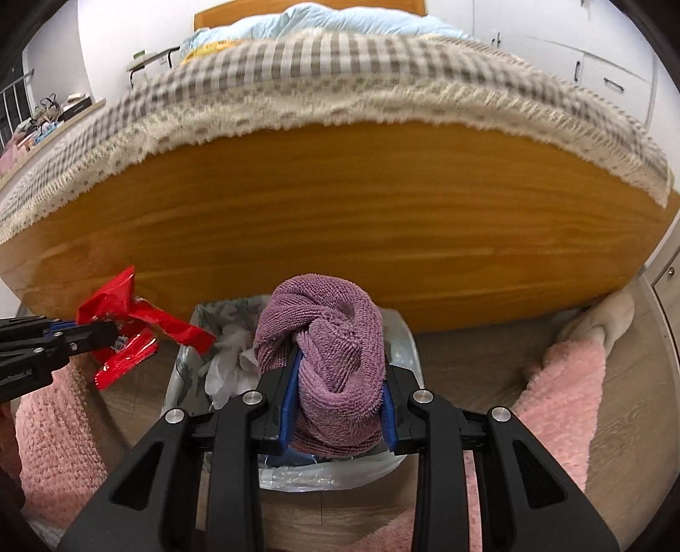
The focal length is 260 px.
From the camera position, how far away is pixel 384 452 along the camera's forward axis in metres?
0.203

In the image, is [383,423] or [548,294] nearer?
[383,423]

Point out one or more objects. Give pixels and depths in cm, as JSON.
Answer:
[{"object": "bunched purple cloth", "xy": [327, 331], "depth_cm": 10.1}, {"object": "bin", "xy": [187, 374], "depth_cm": 26.5}]

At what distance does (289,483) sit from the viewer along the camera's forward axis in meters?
0.189

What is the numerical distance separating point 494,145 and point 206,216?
24.4cm

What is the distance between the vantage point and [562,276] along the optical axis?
11.37 inches

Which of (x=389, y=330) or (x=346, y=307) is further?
(x=389, y=330)

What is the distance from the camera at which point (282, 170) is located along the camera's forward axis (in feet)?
0.578

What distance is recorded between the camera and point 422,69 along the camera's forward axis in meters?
0.121

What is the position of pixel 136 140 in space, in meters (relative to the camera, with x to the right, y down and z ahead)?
(-0.157, -0.109, 0.135)

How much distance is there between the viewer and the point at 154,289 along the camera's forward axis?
11.22 inches

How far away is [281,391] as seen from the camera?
3.19 inches

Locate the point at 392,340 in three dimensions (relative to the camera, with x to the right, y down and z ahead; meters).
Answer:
(0.056, 0.062, 0.264)

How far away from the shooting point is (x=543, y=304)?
35.9cm

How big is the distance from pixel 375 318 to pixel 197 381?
0.935 ft

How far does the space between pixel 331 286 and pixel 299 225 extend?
113 mm

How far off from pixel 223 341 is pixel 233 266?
11.5cm

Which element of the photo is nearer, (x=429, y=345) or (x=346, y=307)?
(x=346, y=307)
